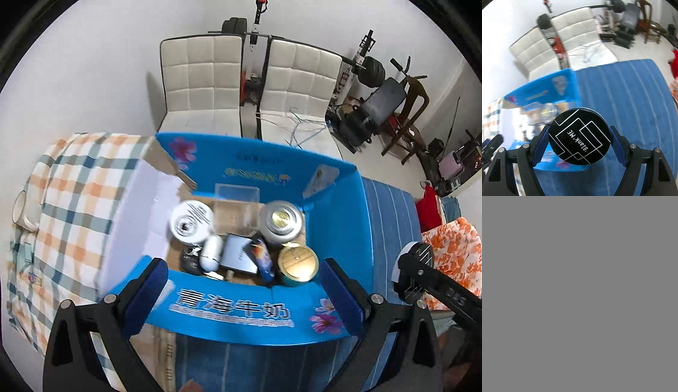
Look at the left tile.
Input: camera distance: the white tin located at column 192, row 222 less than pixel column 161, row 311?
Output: No
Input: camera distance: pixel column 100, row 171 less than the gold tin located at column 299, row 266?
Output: No
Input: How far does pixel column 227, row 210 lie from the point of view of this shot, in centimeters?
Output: About 32.7 cm.
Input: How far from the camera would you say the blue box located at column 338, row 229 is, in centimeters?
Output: Looks like 26.4 cm.
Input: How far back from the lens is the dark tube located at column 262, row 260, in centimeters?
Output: 25.9 cm from the camera.
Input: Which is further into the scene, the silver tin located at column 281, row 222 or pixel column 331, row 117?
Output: Pixel column 331, row 117 is deeper.
